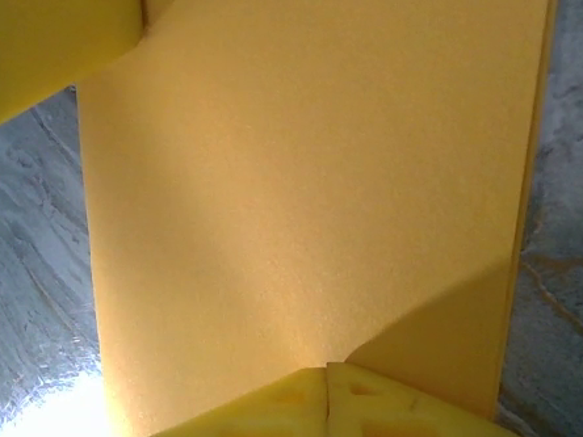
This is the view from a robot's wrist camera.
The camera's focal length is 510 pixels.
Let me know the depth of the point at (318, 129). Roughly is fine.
8 cm

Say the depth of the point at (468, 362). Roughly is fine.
8 cm

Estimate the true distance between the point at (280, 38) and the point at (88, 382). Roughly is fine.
13 cm

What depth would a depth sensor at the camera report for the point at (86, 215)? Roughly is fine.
13 cm

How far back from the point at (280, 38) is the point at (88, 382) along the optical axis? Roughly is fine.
8 cm

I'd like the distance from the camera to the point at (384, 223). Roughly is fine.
8 cm

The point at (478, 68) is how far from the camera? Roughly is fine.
6 cm

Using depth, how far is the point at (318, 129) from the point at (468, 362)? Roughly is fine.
4 cm

